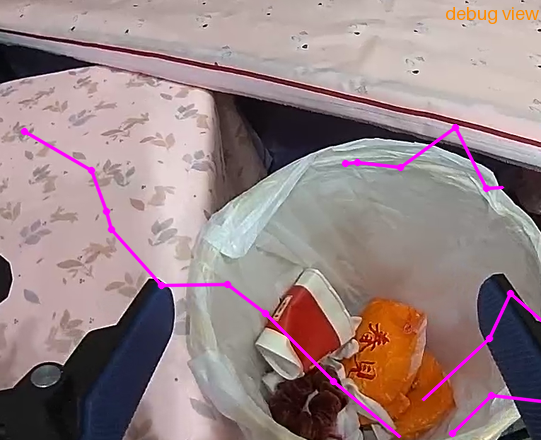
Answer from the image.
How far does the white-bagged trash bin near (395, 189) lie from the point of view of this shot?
About 36.4cm.
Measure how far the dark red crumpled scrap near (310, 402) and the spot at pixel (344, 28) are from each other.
About 39.7cm.
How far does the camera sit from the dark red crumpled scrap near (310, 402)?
About 37.8cm.
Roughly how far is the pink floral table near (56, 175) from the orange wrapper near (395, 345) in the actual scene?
About 36.4cm.
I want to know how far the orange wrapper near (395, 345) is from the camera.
About 40.4cm.
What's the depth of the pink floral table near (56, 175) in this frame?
About 38.4cm.
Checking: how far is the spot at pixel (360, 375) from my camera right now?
About 40.2cm.
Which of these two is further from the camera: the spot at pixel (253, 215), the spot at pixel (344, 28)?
The spot at pixel (344, 28).
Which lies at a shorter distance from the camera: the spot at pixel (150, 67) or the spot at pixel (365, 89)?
The spot at pixel (365, 89).
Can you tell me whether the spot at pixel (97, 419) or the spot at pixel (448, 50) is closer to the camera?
The spot at pixel (97, 419).
